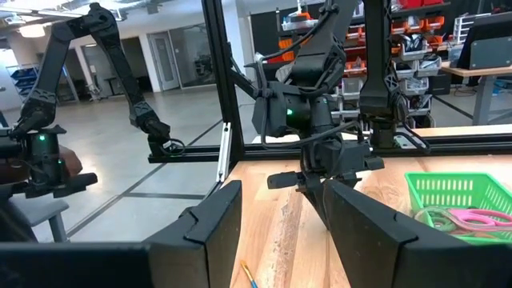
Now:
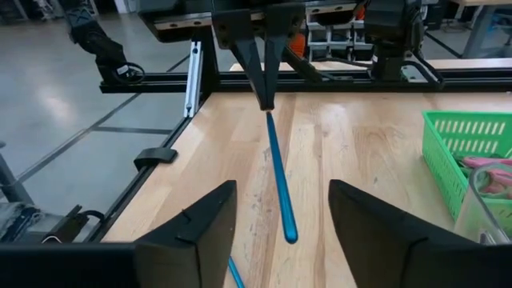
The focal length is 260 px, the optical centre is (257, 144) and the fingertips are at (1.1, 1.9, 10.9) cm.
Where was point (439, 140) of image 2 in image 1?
[416, 195]
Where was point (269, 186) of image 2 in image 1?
[286, 234]
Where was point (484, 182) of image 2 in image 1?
[449, 227]
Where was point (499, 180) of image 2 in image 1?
[464, 225]
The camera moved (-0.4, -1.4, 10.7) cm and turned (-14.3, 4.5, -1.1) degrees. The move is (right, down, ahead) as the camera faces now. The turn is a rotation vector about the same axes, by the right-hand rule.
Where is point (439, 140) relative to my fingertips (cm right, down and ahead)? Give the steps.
In image 1: (416, 195)
Lens distortion: small
With the camera's turn undone = (416, 195) rotated by (14.3, -4.5, 1.1) degrees = (386, 131)
Shift in x = 386 - 439 = -53 px
Pixels from centre = 386 - 257 = 129 px
Depth = (focal length * move right - pixels from centre * move ahead) / shift = (260 * (-0.4) - 129 * 10.7) / (-53) = (-104 - 1380.3) / (-53) = -1484.3 / (-53) = 28.0 cm
Right of the camera ~ 19.9 cm
Down from the camera ~ -0.5 cm
From the fingertips = (right, down, depth) - fingertips = (19.9, -0.5, 28.0) - (1.1, 1.9, 10.9) = (18.8, -2.4, 17.1) cm
Between the fingers? no
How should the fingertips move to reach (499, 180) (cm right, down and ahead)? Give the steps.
In image 1: (464, 225)
Lens distortion: small
With the camera's turn undone = (464, 225) rotated by (14.3, -4.5, 1.1) degrees = (424, 159)
Shift in x = 424 - 499 = -75 px
Pixels from centre = 424 - 257 = 167 px
Depth = (focal length * move right - pixels from centre * move ahead) / shift = (260 * (-0.4) - 167 * 10.7) / (-75) = (-104 - 1786.9) / (-75) = -1890.9 / (-75) = 25.2 cm
Right of the camera ~ 23.8 cm
Down from the camera ~ 3.5 cm
From the fingertips = (right, down, depth) - fingertips = (23.8, 3.5, 25.2) - (1.1, 1.9, 10.9) = (22.7, 1.6, 14.3) cm
Between the fingers? no
